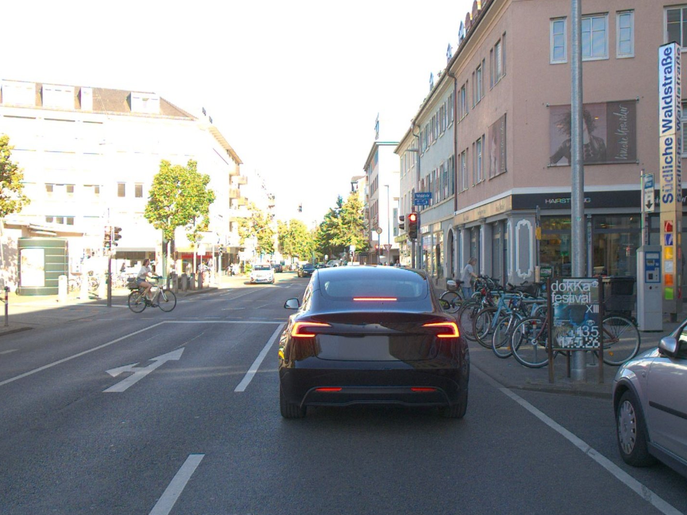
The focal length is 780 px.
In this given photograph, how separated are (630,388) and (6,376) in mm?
8645

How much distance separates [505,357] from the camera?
12.2 m

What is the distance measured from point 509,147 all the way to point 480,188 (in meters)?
5.61

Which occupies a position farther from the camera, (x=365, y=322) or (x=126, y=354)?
(x=126, y=354)

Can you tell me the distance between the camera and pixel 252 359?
12.3 m

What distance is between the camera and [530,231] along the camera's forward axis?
28258mm

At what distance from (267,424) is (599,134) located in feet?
75.6

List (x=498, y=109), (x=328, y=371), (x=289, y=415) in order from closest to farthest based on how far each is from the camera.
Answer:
(x=328, y=371), (x=289, y=415), (x=498, y=109)

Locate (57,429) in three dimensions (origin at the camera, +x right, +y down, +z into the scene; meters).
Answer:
(-2.61, 1.50, 7.16)

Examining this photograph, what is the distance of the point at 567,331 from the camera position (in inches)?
382

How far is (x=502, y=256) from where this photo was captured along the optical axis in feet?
103

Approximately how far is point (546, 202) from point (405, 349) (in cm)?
2235

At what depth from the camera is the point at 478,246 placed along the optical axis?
3632 cm

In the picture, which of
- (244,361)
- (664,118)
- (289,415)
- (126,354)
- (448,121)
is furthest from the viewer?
(448,121)

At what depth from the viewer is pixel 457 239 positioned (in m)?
40.3

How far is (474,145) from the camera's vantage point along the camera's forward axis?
36.3m

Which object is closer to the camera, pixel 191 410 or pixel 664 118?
pixel 191 410

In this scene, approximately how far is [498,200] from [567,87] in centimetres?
504

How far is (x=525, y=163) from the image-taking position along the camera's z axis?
93.2 feet

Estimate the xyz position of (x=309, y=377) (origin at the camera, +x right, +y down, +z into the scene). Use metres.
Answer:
(-0.31, 1.04, 7.10)

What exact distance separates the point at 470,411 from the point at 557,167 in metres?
21.9

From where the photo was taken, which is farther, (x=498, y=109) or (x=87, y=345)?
(x=498, y=109)

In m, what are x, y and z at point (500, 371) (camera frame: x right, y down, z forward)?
(2.22, 1.53, 11.00)
